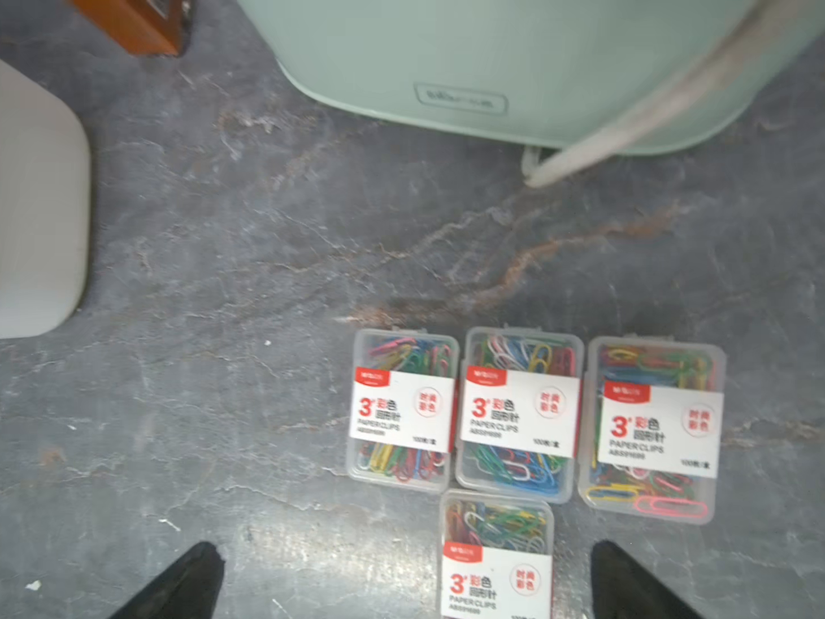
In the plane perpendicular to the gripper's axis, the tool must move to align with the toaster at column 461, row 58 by 1.8 cm to the right and 11.1 cm up.
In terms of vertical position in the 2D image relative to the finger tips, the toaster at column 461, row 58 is further up.
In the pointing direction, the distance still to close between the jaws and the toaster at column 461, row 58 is 10.0 cm.
